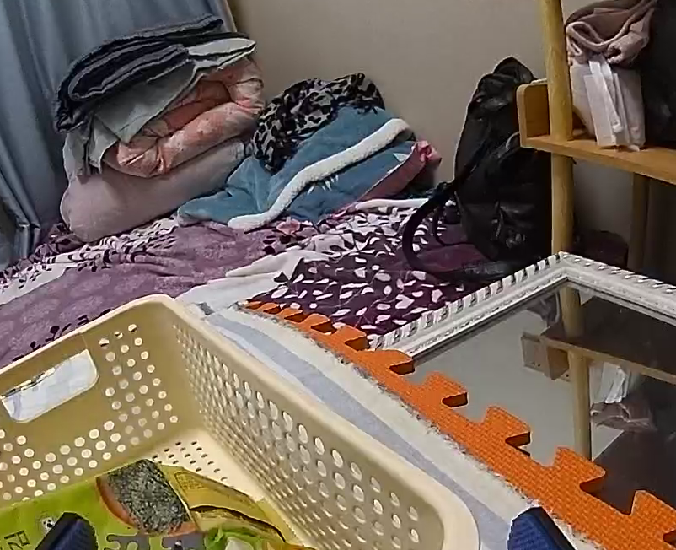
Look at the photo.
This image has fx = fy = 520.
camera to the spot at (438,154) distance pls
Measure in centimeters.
117.1 cm
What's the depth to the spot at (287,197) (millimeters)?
1141 mm
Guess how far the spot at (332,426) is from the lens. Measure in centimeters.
17.4 cm
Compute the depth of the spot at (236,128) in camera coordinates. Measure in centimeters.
134.4 cm
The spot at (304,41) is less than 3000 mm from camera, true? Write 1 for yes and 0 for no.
1
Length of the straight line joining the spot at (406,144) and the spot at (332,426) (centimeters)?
109.0 cm
